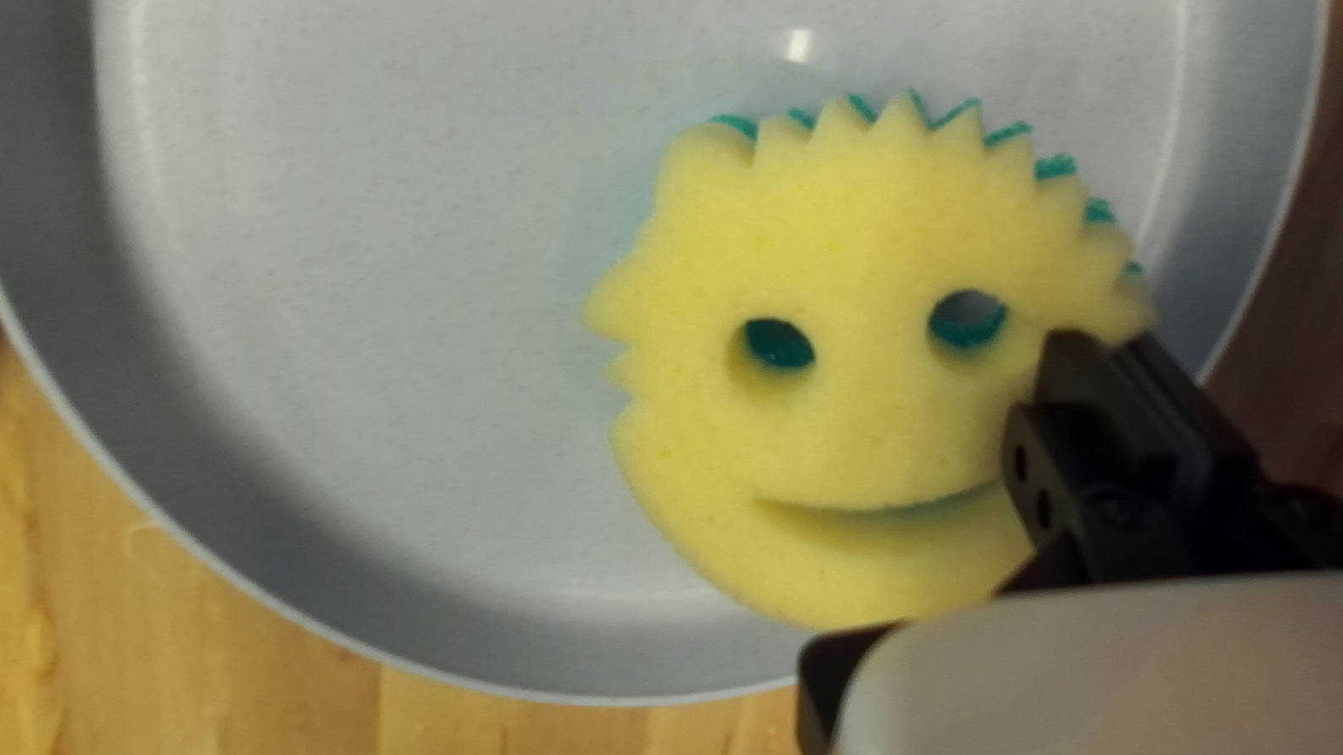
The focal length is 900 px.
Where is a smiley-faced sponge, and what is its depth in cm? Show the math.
Location: (826, 419)
Endpoints: (724, 592), (977, 103)
Apparent size = √((977 − 724)² + (592 − 103)²) = 551 px
True size ≈ 9.8 cm
Depth = focal length × true size / apparent size = 900 × 9.8 / 551 = 16.0 cm
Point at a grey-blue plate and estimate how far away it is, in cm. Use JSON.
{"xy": [355, 300], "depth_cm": 18.4}
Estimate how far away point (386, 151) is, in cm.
17.3
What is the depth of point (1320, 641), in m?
0.073
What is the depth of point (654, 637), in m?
0.226
